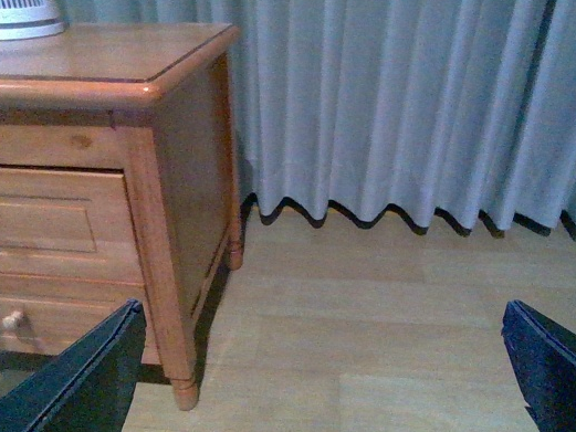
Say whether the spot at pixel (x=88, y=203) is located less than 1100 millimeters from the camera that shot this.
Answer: Yes.
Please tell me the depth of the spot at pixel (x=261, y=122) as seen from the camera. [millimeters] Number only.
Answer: 971
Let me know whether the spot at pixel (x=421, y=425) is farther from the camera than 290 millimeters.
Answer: Yes.
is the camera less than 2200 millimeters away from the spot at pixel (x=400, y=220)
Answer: Yes.
